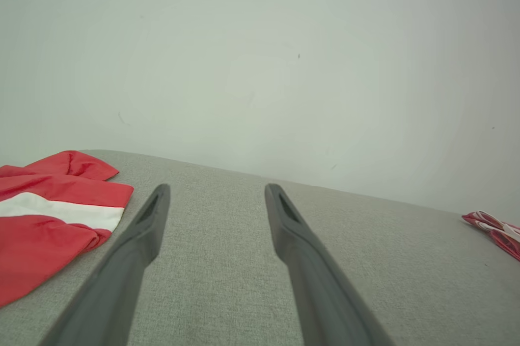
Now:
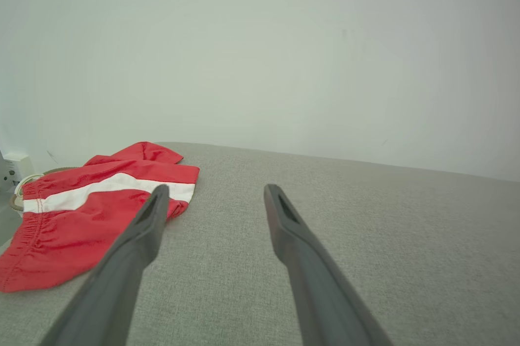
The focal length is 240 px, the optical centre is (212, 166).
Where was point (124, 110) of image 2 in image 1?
[62, 108]
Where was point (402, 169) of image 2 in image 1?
[343, 195]
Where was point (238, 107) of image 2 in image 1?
[190, 118]
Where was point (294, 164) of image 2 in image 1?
[240, 186]
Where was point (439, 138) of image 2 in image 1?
[376, 165]
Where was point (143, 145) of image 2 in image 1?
[71, 154]
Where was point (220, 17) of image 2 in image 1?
[176, 22]
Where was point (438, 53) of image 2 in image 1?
[380, 86]
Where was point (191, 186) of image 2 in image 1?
[119, 210]
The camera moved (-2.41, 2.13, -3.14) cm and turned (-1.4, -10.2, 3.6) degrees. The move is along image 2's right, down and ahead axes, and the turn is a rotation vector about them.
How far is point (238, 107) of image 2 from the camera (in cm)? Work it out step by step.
Same point in image 1: (190, 118)
Lens distortion: small
Without the rotation = (190, 118) rotated by (1.4, 10.2, -3.6) degrees = (230, 112)
Parallax in x = 230 - 238 = -8 px, too small to triangulate
Depth ≈ 61.1 cm
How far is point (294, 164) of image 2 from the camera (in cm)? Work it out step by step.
Same point in image 1: (240, 186)
Lens distortion: small
Without the rotation = (240, 186) rotated by (1.4, 10.2, -3.6) degrees = (286, 178)
Parallax in y = 178 - 164 = 14 px
Pixels from centre = 178 - 166 = 12 px
Depth = (focal length · move down - pixels from centre · move ahead) / parallax = (240 · 2.13 - 12 · (-3.14)) / 14 = (511.2 - (-37.68)) / 14 = 548.88 / 14 = 39.2 cm
